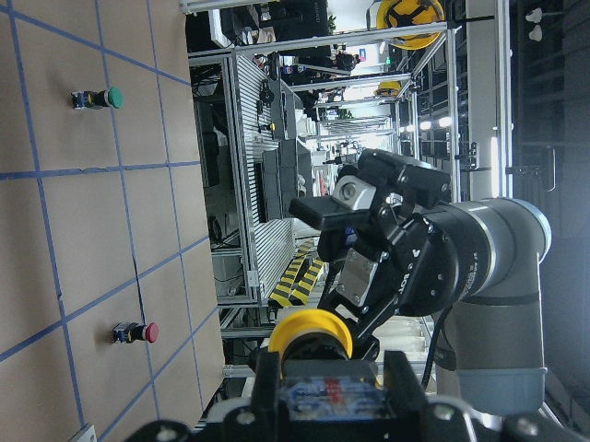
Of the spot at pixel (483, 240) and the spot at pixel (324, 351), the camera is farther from the spot at pixel (483, 240).
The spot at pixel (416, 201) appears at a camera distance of 25 centimetres.
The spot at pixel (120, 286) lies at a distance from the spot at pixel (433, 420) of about 87 centimetres.
